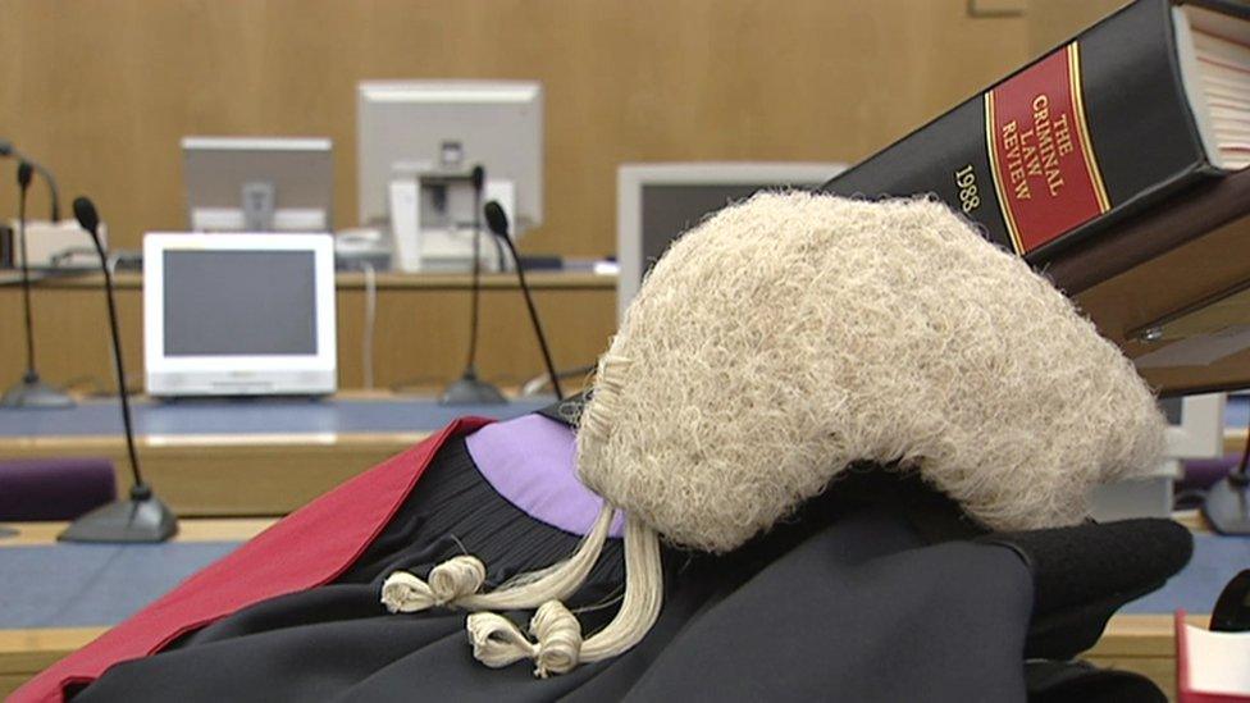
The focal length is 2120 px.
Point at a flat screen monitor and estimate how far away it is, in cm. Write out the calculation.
Position in the image: (688, 204)
Endpoints: (616, 237), (844, 165)
Apparent span = √((844 - 616)² + (237 - 165)²) = 239 px
True span ≈ 33.0 cm
Distance from the camera = focal length × true span / apparent span = 2120 × 33.0 / 239 = 292.7 cm
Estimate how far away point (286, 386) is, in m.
3.051
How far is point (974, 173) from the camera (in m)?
1.353
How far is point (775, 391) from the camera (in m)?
1.245
